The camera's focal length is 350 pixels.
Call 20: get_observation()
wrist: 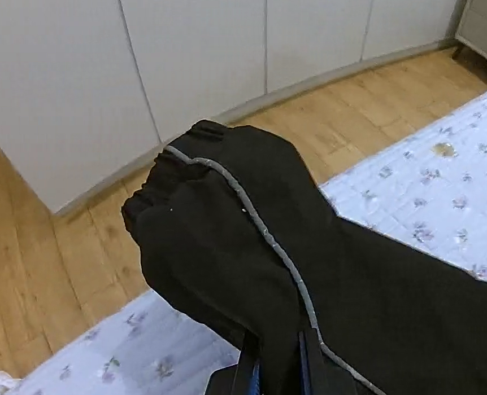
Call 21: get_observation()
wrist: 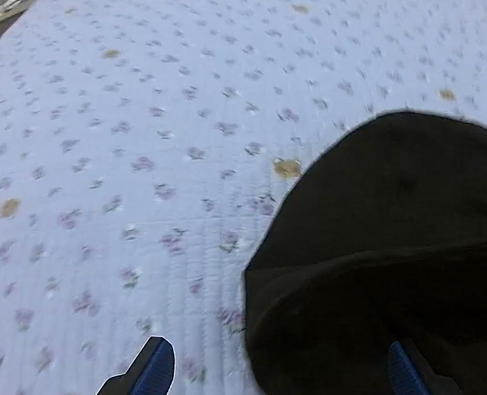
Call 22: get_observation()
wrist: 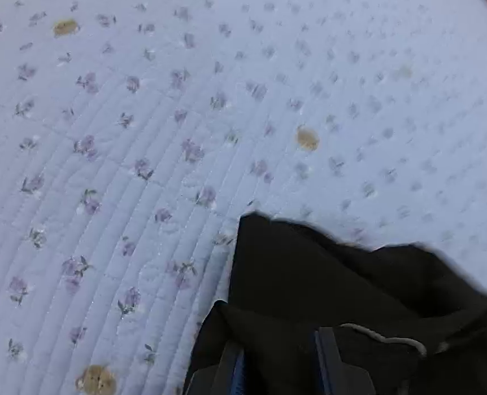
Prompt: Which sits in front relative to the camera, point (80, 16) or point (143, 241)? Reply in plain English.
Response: The closer one is point (143, 241).

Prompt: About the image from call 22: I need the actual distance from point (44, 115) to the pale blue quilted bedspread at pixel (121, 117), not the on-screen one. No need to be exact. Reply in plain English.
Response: approx 5 centimetres

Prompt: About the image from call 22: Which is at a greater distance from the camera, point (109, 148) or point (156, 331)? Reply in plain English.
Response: The farther one is point (109, 148).

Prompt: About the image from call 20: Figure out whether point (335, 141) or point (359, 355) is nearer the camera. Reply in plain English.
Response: Point (359, 355) is closer to the camera.

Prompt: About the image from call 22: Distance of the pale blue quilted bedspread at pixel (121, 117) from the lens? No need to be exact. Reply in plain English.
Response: The pale blue quilted bedspread at pixel (121, 117) sits about 19 centimetres away.

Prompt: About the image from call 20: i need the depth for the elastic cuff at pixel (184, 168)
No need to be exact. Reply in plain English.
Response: 13 centimetres, roughly.

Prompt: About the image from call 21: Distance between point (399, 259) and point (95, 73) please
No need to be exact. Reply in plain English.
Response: 36 centimetres or so.

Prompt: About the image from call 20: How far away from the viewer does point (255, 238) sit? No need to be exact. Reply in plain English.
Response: Depth: 12 centimetres.

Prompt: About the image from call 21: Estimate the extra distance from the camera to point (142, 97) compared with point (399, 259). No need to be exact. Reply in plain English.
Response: 20 centimetres more distance.

